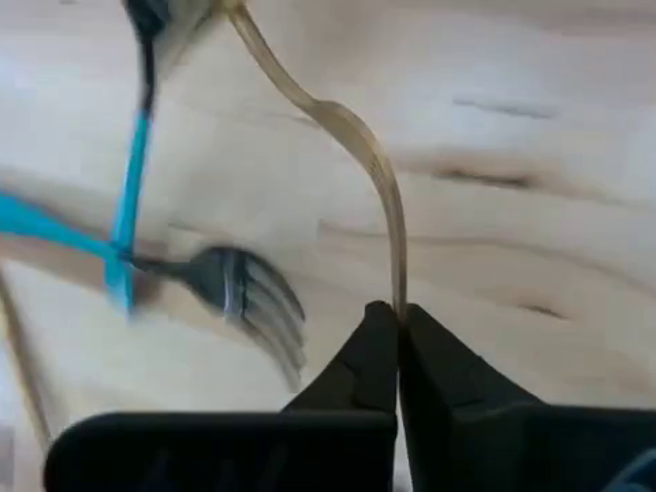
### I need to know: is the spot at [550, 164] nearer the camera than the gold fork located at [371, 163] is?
yes

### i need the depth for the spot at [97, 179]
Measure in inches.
7.5 in

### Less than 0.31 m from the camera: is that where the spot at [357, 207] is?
yes

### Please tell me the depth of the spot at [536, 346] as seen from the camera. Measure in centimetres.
13.3 cm

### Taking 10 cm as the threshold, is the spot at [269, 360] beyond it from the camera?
yes

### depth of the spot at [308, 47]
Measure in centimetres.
14.5 cm

